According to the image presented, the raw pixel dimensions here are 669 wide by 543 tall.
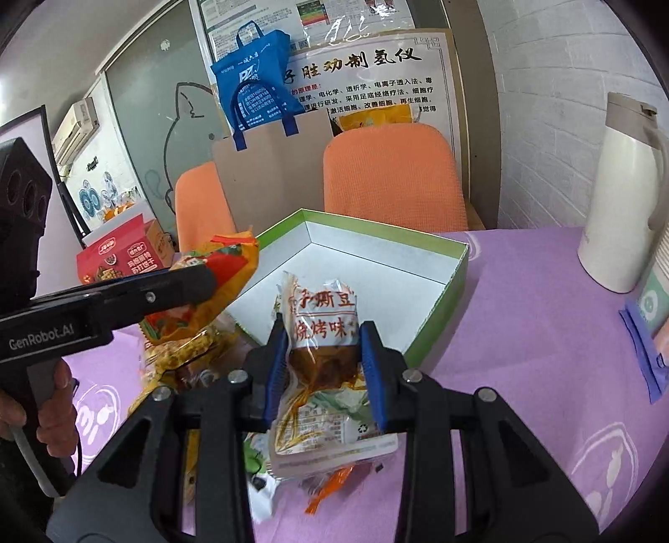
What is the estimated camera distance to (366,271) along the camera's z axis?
356 millimetres

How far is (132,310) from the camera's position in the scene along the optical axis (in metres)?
0.084

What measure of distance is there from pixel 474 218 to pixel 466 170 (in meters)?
0.212

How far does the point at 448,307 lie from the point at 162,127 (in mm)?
1498

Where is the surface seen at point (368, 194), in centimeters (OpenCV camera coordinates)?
(11.4, -17.3, 62.6)

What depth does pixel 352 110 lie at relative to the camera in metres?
0.822

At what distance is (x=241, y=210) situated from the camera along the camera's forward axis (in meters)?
0.863

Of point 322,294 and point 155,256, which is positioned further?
point 155,256

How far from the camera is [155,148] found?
113.2 centimetres

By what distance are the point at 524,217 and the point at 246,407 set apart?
2.932ft

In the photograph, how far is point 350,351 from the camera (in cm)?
10.8

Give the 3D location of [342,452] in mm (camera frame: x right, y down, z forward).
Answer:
(9, 87, 95)

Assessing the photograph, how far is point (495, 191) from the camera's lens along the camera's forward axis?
83.8 centimetres

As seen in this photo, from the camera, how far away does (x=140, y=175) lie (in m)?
1.269

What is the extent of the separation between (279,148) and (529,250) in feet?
2.300

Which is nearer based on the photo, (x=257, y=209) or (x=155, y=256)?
(x=155, y=256)

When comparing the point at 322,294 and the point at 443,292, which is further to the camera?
the point at 443,292

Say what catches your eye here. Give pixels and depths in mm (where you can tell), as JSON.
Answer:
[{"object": "orange packet", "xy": [226, 272], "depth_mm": 134}, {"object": "red biscuit box", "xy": [121, 255], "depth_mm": 432}, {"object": "green box", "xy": [456, 288]}]
